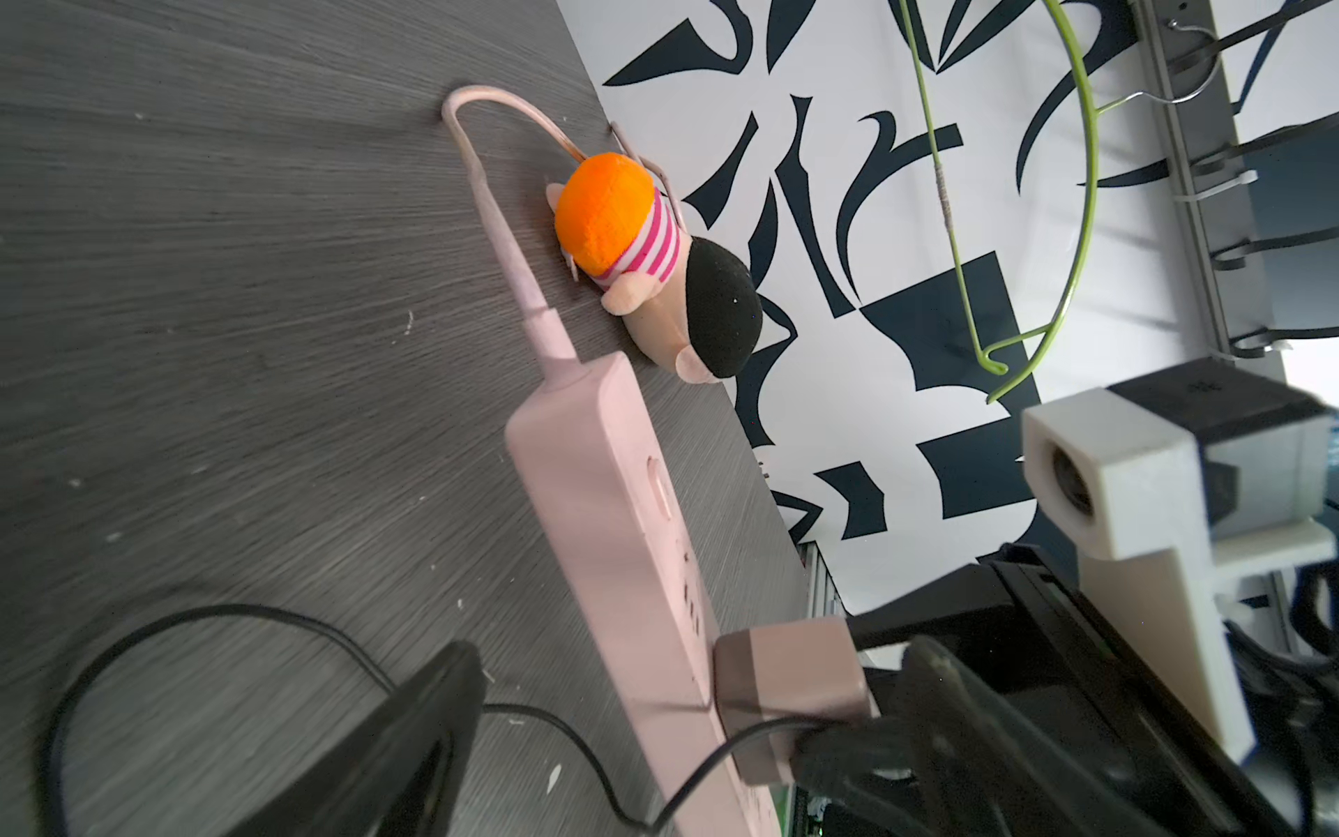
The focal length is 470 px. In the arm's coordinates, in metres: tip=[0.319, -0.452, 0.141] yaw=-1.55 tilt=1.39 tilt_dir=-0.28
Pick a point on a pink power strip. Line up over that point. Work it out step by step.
Pink power strip: pixel (583, 446)
Where the gripper would land: (348, 736)
Error right in the image ≈ -0.031 m (as if seen from straight overhead; perspective puts the point's pixel right of the landing spot)
Error up in the image ≈ 0.035 m
Image right, in the arm's axes = (cos(yaw), sin(yaw)) = (cos(-1.55), sin(-1.55)) = (0.021, -1.000)
Image up, in the arm's axes = (-sin(yaw), cos(yaw)) = (1.000, 0.021)
Move = error right × image right + error up × image up = -0.031 × (0.021, -1.000) + 0.035 × (1.000, 0.021) = (0.034, 0.032) m
Target = tip + move = (0.319, -0.452) + (0.034, 0.032) = (0.353, -0.420) m
Distance to move = √(0.034² + 0.032²) = 0.047 m
Lined up before moving (within 0.02 m)? 0.047 ≥ 0.02, so no
